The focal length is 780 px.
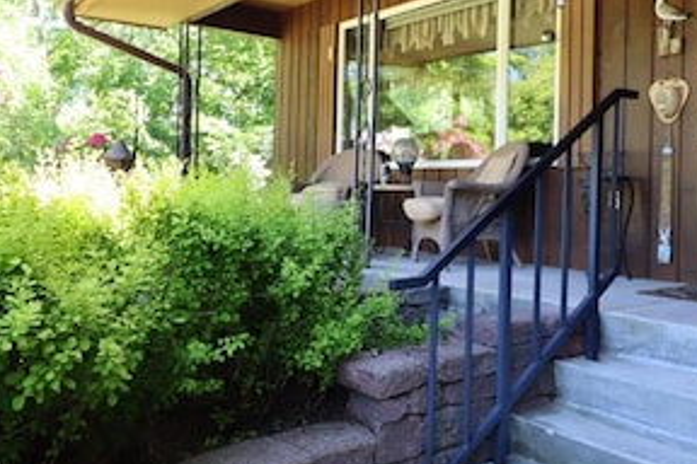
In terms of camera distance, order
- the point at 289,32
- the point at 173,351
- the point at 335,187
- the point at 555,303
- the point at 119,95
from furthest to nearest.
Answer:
the point at 119,95
the point at 289,32
the point at 335,187
the point at 555,303
the point at 173,351

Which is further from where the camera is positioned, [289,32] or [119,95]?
[119,95]

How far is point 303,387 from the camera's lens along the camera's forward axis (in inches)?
108

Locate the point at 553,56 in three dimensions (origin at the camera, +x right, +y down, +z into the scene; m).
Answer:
(1.23, -1.05, 4.53)

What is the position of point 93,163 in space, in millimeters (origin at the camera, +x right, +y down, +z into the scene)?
(-934, -264, 3078)

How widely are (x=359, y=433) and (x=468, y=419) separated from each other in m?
0.35

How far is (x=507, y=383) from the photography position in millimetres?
2507

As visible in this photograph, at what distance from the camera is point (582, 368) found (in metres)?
2.64

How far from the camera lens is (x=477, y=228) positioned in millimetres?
2354

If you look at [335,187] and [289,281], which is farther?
[335,187]

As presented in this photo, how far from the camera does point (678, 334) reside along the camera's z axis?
2557mm

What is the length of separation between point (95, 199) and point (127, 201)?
10 cm

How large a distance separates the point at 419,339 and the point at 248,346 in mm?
610

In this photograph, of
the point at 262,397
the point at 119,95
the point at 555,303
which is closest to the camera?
the point at 262,397

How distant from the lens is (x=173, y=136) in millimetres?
12504

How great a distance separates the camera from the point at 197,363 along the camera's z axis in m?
2.34

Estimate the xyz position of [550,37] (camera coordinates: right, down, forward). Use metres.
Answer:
(1.22, -1.17, 4.53)

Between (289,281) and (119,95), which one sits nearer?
(289,281)

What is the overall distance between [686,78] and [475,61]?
68.0 inches

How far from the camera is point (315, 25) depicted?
6.85m

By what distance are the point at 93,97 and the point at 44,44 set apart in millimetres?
1023

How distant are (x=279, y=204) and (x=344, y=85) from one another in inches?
155

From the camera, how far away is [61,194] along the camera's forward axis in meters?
2.41
